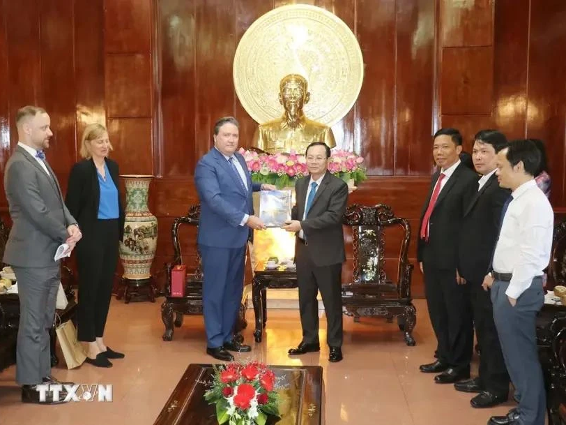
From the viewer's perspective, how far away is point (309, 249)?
4.14m

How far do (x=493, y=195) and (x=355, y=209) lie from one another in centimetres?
181

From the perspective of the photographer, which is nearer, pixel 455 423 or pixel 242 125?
pixel 455 423

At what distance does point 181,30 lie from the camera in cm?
666

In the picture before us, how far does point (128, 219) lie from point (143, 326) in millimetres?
1241

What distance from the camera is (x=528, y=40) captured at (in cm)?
636

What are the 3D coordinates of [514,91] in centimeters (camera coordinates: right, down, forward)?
(239, -125, 644)

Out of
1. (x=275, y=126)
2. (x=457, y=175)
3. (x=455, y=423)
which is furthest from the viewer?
(x=275, y=126)

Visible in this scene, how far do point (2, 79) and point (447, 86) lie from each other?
15.6 ft

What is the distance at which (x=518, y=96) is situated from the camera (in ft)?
21.1

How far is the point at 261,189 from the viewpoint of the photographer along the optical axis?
14.8ft

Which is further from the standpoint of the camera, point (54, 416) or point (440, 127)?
point (440, 127)

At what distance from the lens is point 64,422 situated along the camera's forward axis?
318 cm

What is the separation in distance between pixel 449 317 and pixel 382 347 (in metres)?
0.86

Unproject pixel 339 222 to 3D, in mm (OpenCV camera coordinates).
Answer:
(374, 69, 4099)

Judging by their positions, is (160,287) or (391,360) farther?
(160,287)

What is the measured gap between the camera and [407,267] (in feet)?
15.6

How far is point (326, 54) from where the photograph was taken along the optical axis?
6.37m

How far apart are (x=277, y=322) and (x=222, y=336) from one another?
1014 millimetres

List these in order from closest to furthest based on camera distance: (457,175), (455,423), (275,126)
(455,423), (457,175), (275,126)

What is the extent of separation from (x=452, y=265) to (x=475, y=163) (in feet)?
2.15

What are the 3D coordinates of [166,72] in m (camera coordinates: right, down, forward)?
(-1.25, -1.50, 6.68)

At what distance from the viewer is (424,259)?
3967 millimetres
